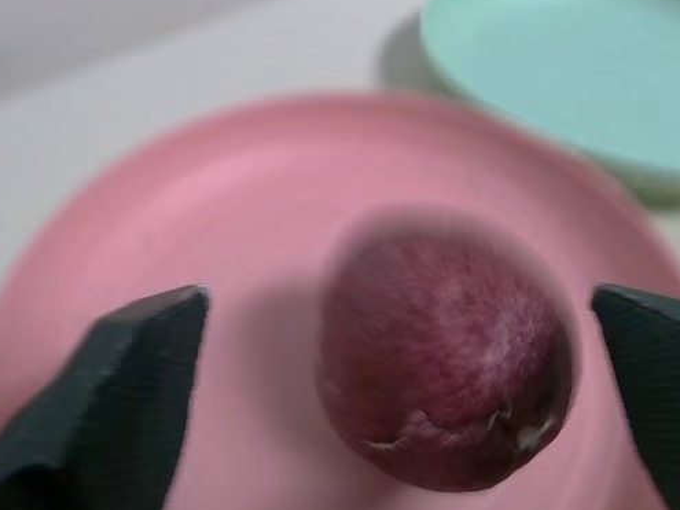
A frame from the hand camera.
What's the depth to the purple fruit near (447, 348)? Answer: 9.5 centimetres.
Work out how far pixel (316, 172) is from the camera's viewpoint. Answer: 21.5 centimetres.
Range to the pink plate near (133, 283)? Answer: 17.9 centimetres.
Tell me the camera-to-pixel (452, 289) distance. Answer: 10.2 centimetres.
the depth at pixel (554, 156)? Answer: 19.9 centimetres.
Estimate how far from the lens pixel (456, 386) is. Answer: 9.4 centimetres.
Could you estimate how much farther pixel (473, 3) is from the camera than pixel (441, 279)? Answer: 19.9 centimetres.
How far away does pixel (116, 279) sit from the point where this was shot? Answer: 18.0 centimetres.
